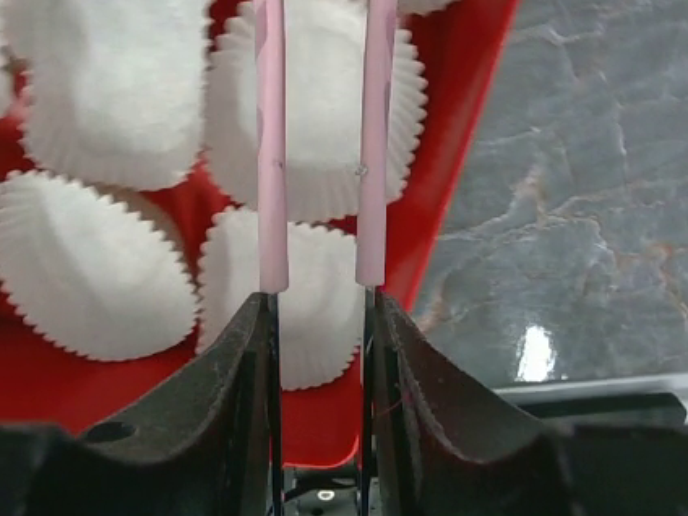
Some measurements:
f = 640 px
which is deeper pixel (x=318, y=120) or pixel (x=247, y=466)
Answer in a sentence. Pixel (x=318, y=120) is farther.
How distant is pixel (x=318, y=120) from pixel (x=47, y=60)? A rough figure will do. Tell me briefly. Around 9 centimetres.
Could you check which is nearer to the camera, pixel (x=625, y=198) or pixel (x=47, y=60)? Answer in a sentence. Pixel (x=47, y=60) is in front.
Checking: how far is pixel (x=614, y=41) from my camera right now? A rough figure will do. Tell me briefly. 23 centimetres, roughly.
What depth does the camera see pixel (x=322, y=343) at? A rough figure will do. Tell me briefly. Looks like 27 centimetres.
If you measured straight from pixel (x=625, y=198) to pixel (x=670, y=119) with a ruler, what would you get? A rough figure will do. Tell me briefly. Best guess: 4 centimetres.
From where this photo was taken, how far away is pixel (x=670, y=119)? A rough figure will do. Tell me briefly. Somewhere near 25 centimetres.
